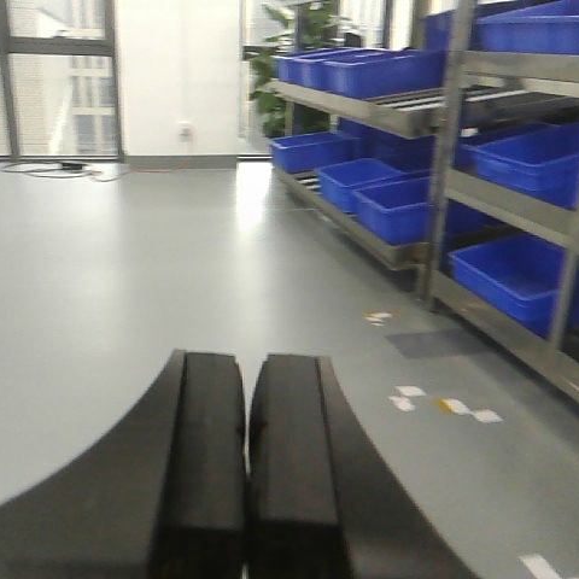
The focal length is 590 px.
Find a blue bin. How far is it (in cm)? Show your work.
Pixel: (405, 71)
Endpoints: (384, 56), (390, 93)
Span in pixels = √((390 - 384)² + (93 - 56)²) = 37 px
True span ≈ 15.7 cm
Depth = focal length · true span / span in pixels = 590 · 15.7 / 37 = 250.4 cm
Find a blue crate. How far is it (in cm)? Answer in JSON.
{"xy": [298, 153], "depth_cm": 345.4}
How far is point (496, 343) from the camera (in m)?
2.01
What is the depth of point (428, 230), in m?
2.23
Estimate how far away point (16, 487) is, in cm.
139.6
